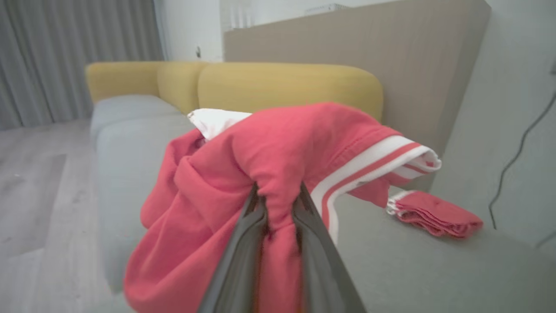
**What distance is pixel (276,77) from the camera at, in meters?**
roughly 0.808 m

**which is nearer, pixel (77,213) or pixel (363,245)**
pixel (363,245)

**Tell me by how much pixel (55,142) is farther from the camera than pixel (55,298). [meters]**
roughly 1.270 m

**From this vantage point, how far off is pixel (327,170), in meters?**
roughly 0.106 m

